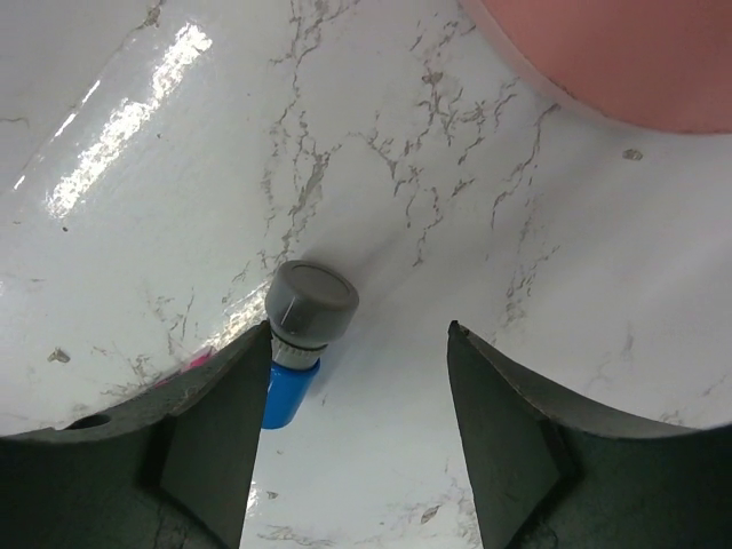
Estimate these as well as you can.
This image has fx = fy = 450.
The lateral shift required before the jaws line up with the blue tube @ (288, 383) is 2.6 cm to the left.
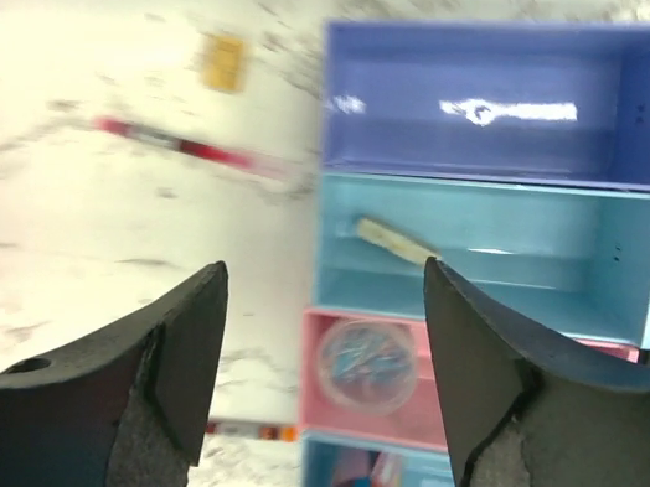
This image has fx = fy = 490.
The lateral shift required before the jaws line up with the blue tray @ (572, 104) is 14.6 cm to the right.
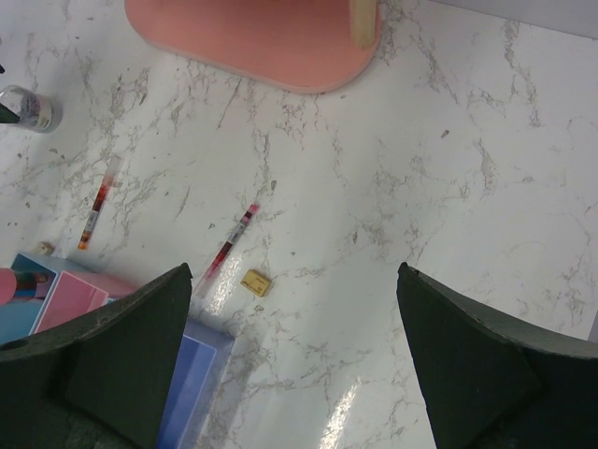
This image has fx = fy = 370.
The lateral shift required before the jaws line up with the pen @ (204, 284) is 12.0 cm to the left.
